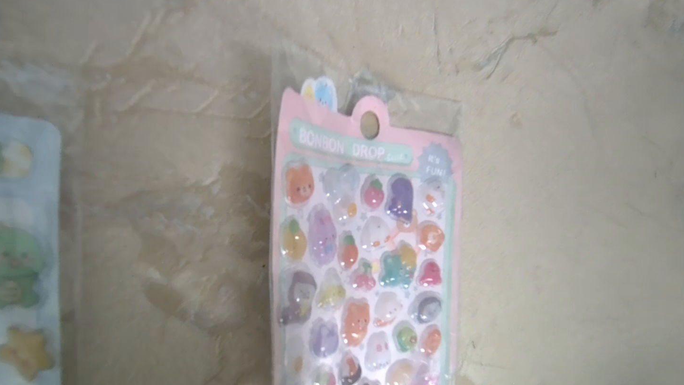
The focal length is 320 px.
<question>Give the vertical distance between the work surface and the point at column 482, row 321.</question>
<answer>0.0 inches</answer>
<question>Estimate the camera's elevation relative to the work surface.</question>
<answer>4.0 inches</answer>
